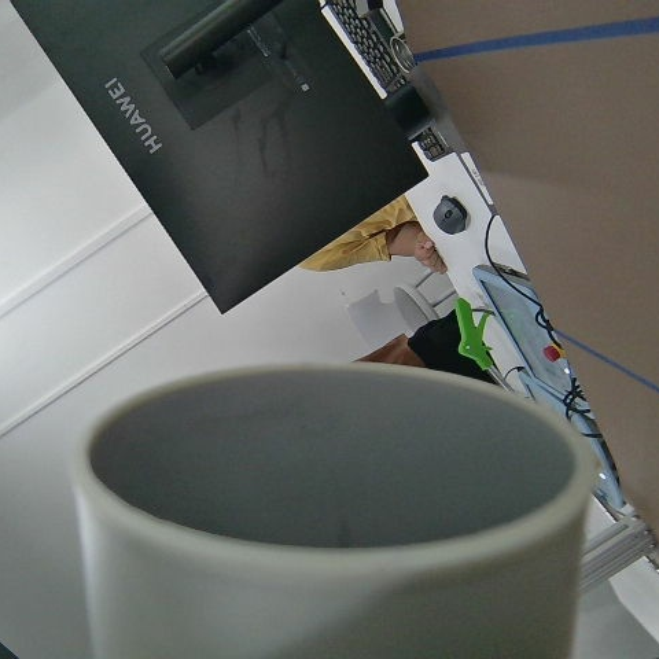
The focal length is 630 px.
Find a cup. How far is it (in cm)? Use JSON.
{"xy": [357, 511], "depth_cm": 12.8}
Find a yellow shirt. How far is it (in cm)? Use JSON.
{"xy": [363, 243], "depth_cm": 181.3}
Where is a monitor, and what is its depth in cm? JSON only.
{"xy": [256, 140], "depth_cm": 78.9}
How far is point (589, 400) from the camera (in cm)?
88.2
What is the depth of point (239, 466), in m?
0.13
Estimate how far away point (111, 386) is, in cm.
280.3
